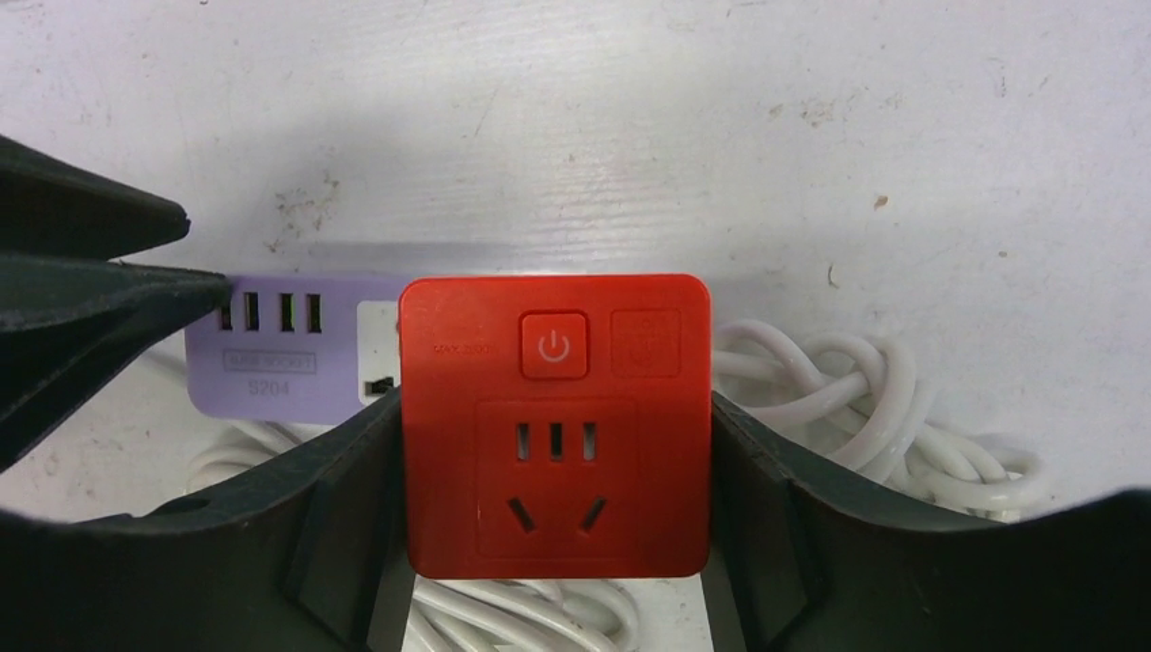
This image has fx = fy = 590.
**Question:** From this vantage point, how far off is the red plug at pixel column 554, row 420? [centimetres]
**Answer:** Around 10.9 cm

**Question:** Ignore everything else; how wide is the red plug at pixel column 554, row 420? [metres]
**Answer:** Around 0.057 m

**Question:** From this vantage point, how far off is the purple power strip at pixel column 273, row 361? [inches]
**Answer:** Around 7.5 in

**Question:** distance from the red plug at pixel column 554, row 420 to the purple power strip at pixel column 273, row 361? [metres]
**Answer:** Around 0.125 m

